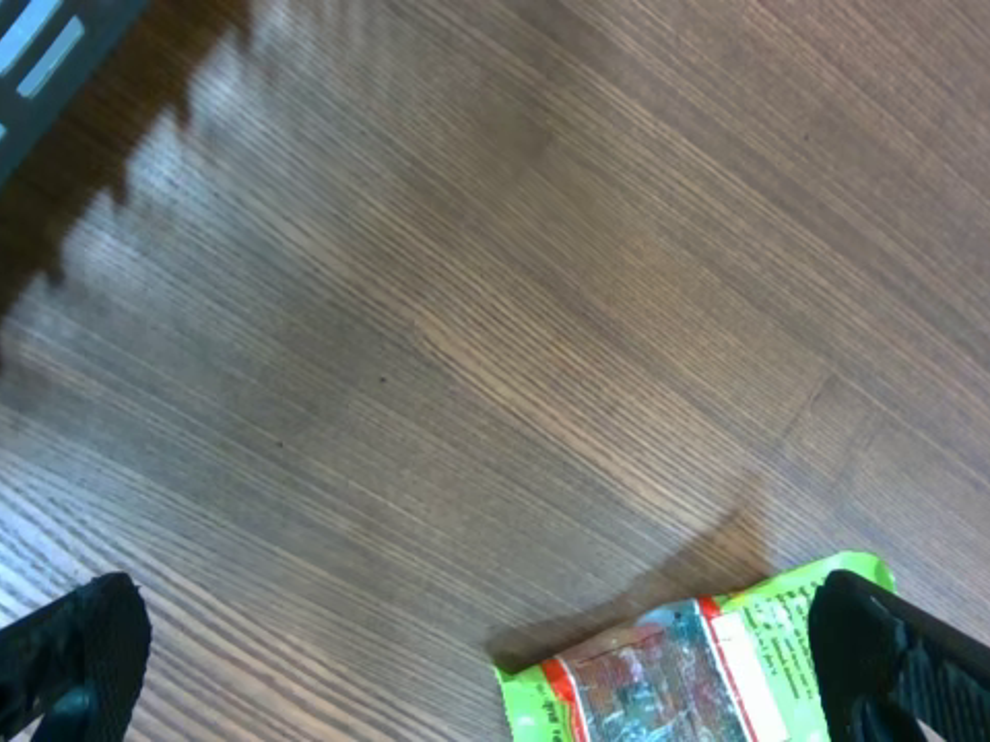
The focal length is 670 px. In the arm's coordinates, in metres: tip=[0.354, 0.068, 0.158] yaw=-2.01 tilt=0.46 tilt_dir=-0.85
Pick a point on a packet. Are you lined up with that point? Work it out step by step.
Packet: at (698, 672)
Where the gripper would land: (394, 444)
Error right in the picture: about 0.121 m
Error up in the picture: about -0.092 m
Picture right, in the arm's axes = (cos(yaw), sin(yaw)) = (cos(-2.01), sin(-2.01)) = (-0.425, -0.905)
Picture up, in the arm's axes = (-sin(yaw), cos(yaw)) = (0.905, -0.425)
Move = error right * picture right + error up * picture up = 0.121 * (-0.425, -0.905) + (-0.092) * (0.905, -0.425) = (-0.135, -0.070) m
Target = tip + move = (0.354, 0.068) + (-0.135, -0.070) = (0.219, -0.002) m
Distance to move = sqrt((-0.135)^2 + (-0.070)^2) = 0.152 m
Lined up (within 0.02 m)? 0.152 >= 0.02, so no
